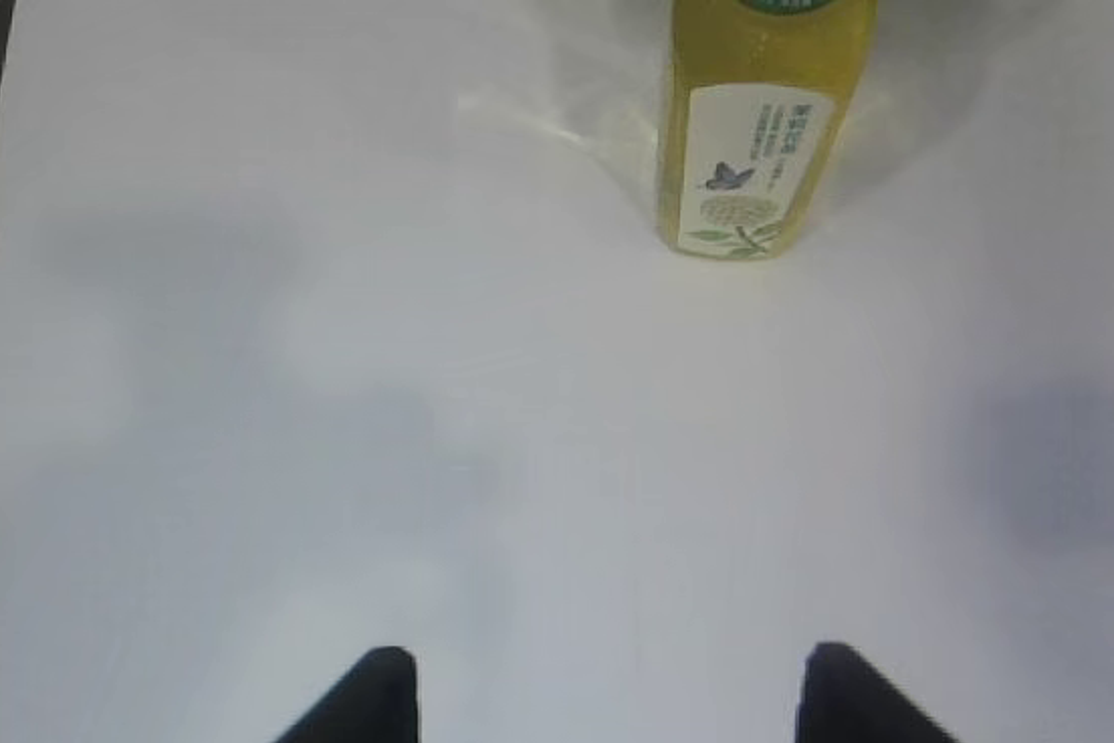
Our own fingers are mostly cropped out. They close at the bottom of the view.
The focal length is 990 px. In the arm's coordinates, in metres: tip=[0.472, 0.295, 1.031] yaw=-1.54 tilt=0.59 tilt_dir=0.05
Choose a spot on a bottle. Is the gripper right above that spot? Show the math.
Bottle: at (763, 71)
Where the gripper would land: (600, 693)
Gap right in the image ≈ 0.046 m
Gap up in the image ≈ 0.179 m
Image right, in the arm's axes = (cos(yaw), sin(yaw)) = (cos(-1.54), sin(-1.54)) = (0.031, -1.000)
Image up, in the arm's axes = (-sin(yaw), cos(yaw)) = (1.000, 0.031)
Move = gap right * image right + gap up * image up = 0.046 * (0.031, -1.000) + 0.179 * (1.000, 0.031) = (0.180, -0.040) m
Goal = tip + move = (0.472, 0.295) + (0.180, -0.040) = (0.652, 0.255) m
Length of the move = sqrt(0.180^2 + (-0.040)^2) = 0.184 m
Lined up (within 0.02 m)? 0.184 >= 0.02, so no
